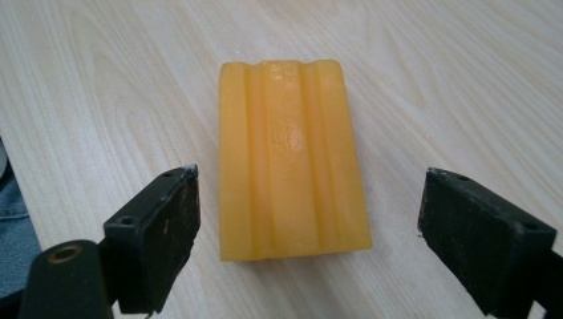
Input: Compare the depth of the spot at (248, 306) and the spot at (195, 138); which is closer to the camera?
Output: spot at (248, 306)
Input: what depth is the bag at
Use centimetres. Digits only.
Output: bag not found
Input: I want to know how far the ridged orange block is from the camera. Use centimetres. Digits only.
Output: 14.7
